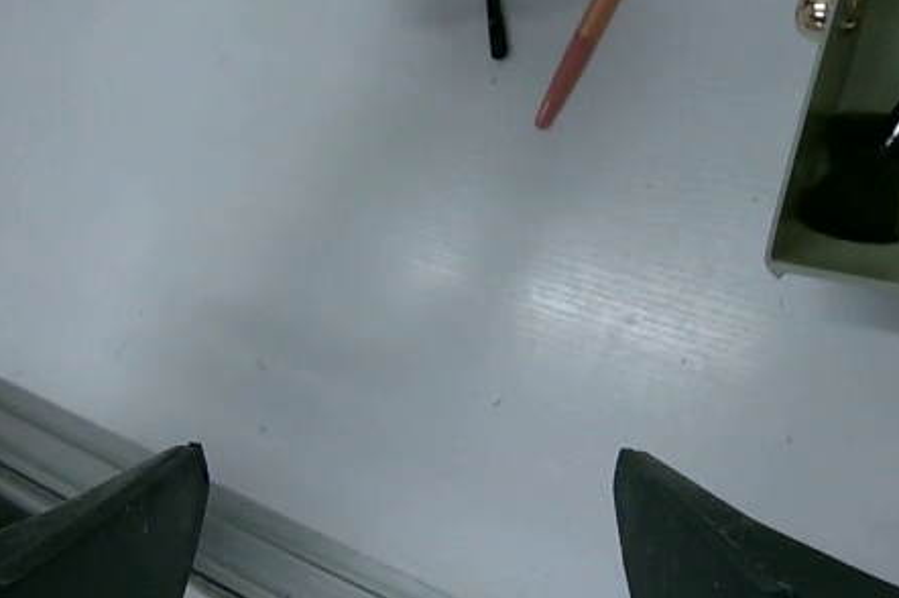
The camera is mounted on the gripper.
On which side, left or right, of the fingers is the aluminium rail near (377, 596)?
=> Pretty sure it's left.
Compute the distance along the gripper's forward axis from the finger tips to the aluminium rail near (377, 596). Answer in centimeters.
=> Approximately 11.3 cm.
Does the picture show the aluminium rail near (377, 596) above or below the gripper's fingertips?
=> The aluminium rail near (377, 596) appears below the gripper's fingertips in the picture.
